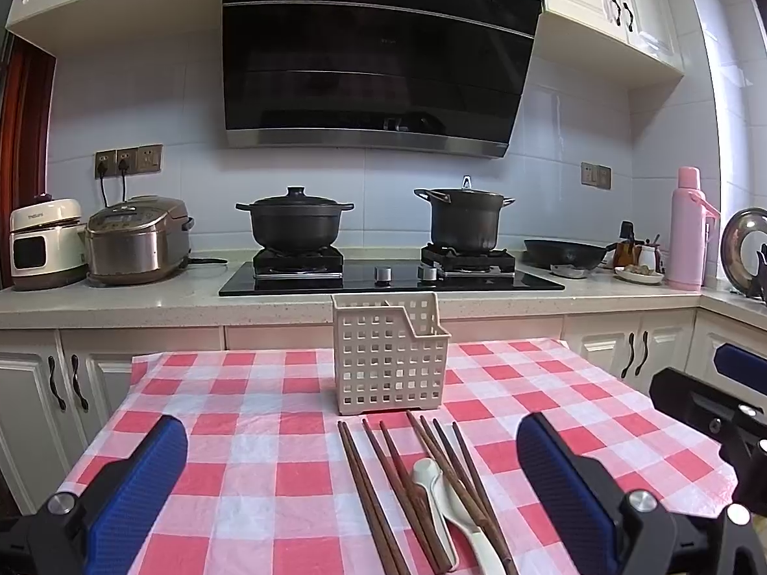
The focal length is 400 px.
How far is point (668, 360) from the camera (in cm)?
94.2
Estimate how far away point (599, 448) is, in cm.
40.0
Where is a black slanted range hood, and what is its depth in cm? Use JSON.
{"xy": [352, 42], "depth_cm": 92.3}
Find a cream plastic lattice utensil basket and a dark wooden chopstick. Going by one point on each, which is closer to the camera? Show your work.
Cream plastic lattice utensil basket: at (391, 340), depth ≈ 49.2 cm
Dark wooden chopstick: at (391, 557), depth ≈ 27.4 cm
Comparison: 27.4 < 49.2
Closer: dark wooden chopstick
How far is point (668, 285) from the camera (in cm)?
98.1
